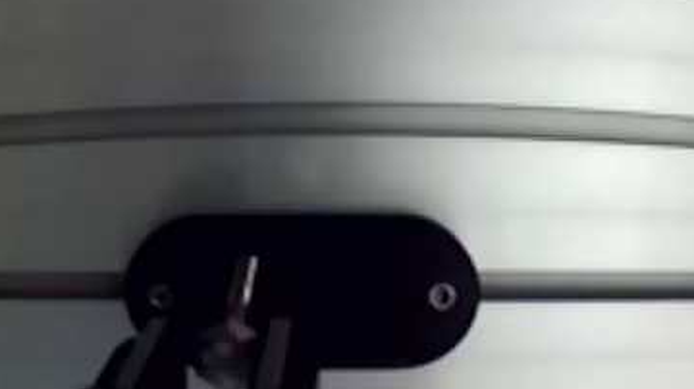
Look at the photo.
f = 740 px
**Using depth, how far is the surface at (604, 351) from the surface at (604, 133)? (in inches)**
about 2.7 in

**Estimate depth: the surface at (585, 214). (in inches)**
about 8.5 in

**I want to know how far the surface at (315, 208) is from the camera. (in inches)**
about 8.5 in

